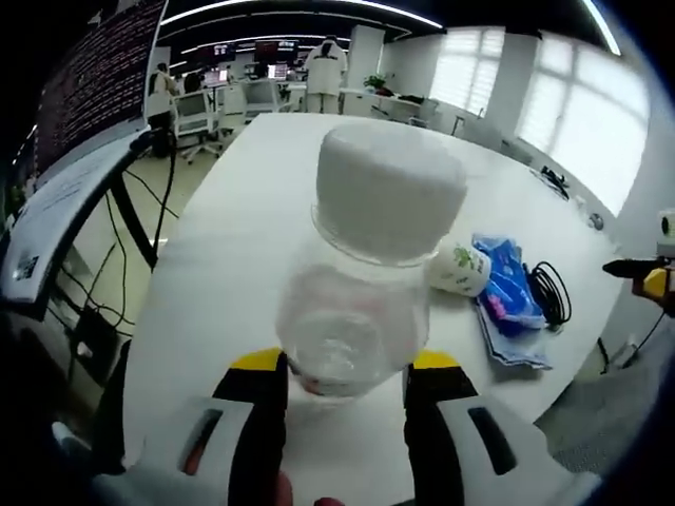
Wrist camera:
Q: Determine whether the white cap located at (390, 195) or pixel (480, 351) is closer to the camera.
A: the white cap located at (390, 195)
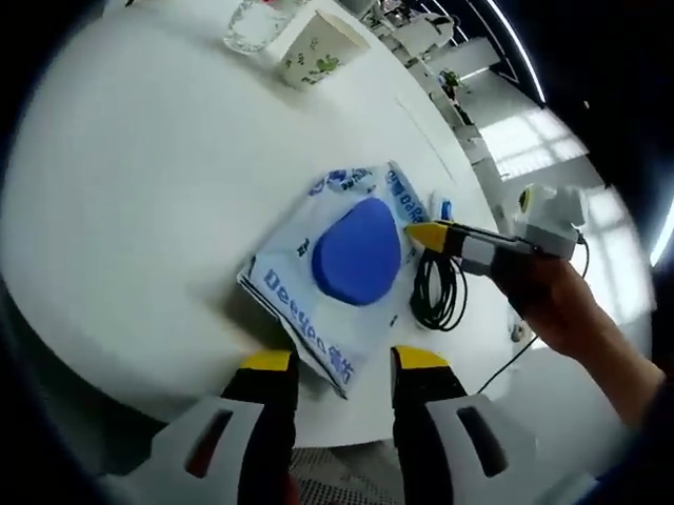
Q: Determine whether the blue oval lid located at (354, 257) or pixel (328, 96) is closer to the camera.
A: the blue oval lid located at (354, 257)
